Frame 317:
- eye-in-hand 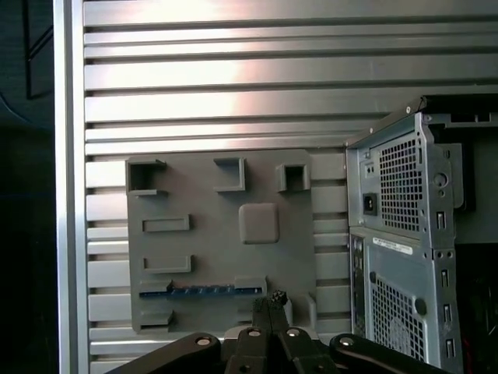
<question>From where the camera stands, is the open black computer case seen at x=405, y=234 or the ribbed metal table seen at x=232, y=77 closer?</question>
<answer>The open black computer case</answer>
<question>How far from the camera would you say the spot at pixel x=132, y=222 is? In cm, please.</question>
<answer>Approx. 36.2 cm</answer>
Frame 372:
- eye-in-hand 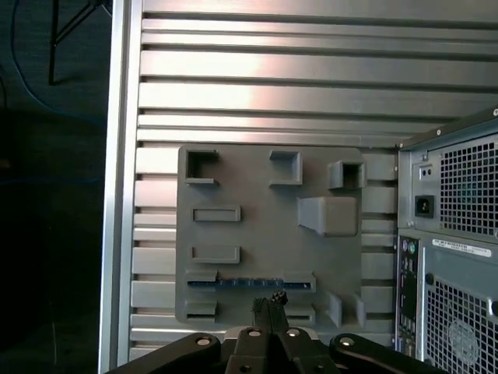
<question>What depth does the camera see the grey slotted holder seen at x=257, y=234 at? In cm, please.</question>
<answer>Approx. 36.1 cm</answer>
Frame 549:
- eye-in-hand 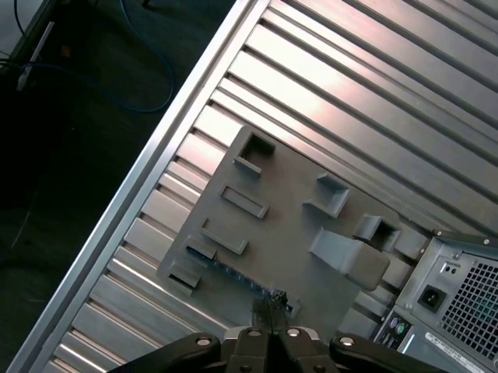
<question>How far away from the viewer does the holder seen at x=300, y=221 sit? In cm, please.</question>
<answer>Approx. 36.2 cm</answer>
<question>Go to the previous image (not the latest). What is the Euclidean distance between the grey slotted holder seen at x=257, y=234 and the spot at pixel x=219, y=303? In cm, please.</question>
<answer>Approx. 9.2 cm</answer>
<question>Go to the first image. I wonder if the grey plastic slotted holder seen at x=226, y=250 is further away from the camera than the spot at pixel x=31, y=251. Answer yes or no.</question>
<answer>No</answer>
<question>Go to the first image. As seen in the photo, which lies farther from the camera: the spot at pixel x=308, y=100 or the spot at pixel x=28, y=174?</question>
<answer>The spot at pixel x=28, y=174</answer>
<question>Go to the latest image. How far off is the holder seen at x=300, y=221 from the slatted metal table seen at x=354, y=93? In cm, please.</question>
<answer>Approx. 17.0 cm</answer>
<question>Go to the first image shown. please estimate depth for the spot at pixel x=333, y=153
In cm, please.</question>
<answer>Approx. 37.5 cm</answer>
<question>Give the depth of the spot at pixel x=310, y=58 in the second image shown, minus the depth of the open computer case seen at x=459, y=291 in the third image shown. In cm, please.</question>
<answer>7.4 cm</answer>
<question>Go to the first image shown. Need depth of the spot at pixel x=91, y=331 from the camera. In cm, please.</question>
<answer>Approx. 36.5 cm</answer>
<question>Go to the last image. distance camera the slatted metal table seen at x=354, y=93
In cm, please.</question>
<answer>Approx. 37.5 cm</answer>
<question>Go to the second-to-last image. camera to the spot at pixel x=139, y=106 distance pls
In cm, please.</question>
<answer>Approx. 37.4 cm</answer>
